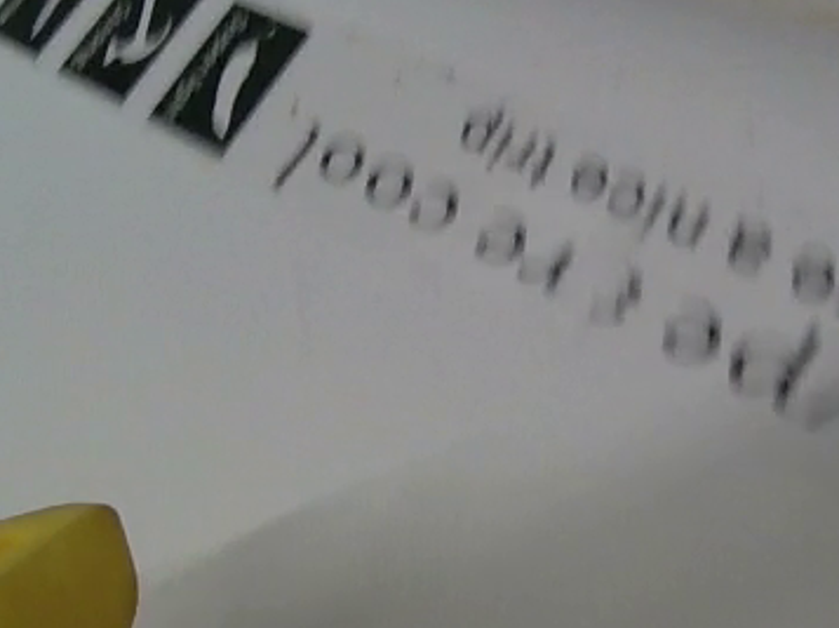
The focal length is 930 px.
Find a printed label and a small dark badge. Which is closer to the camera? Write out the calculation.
Printed label: pixel (34, 12), depth ≈ 18.4 cm
Small dark badge: pixel (226, 78), depth ≈ 16.2 cm
Depths: 16.2 < 18.4
Closer to the camera: small dark badge
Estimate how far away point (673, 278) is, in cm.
12.4
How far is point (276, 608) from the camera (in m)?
0.12
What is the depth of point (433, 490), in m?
0.12
